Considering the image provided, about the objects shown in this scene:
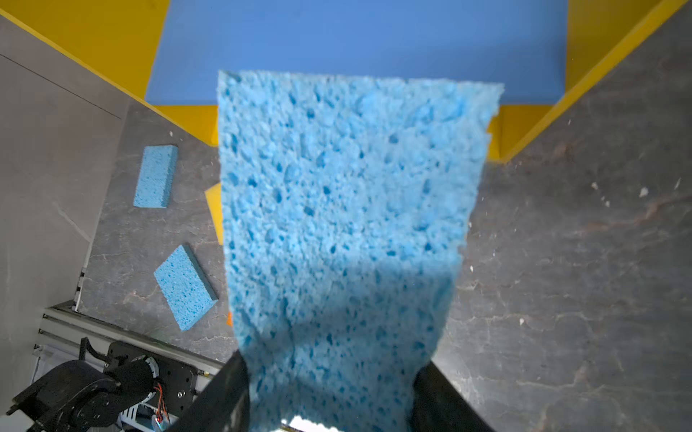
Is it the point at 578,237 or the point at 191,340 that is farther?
the point at 191,340

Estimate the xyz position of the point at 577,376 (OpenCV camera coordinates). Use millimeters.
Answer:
(288, 176, 283)

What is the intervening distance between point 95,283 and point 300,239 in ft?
2.182

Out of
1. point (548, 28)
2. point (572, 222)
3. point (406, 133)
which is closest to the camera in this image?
point (406, 133)

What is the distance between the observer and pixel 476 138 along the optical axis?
0.061m

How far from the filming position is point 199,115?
1.445 ft

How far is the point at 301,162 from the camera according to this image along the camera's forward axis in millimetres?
63

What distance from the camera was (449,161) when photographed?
62 millimetres

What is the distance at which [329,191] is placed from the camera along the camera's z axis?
0.066 meters

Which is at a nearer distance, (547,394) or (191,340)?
(547,394)

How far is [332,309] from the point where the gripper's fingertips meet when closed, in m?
0.030

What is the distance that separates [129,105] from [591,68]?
0.787 m

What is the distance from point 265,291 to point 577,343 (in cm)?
39.8

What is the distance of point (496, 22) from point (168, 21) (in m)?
0.426

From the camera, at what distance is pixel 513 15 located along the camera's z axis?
0.744ft

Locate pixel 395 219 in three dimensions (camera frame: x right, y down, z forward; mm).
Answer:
(17, 1, 67)

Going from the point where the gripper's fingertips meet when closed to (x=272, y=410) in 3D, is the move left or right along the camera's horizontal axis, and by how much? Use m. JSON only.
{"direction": "left", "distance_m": 0.019}

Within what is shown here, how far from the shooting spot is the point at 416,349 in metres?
0.076

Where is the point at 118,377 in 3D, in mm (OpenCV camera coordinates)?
(-322, 230, 367)

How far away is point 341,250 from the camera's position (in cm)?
7.0

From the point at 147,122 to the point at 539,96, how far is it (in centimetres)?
68.8

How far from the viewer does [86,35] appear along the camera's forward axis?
0.278 meters

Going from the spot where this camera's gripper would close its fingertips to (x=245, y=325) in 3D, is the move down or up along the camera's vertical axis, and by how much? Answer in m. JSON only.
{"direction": "up", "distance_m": 0.019}

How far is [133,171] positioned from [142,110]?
0.452ft

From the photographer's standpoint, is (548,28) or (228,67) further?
(228,67)

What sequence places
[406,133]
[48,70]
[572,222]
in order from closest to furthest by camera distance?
[406,133], [572,222], [48,70]

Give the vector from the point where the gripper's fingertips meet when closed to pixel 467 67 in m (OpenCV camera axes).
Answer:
(0.131, -0.183, 0.136)
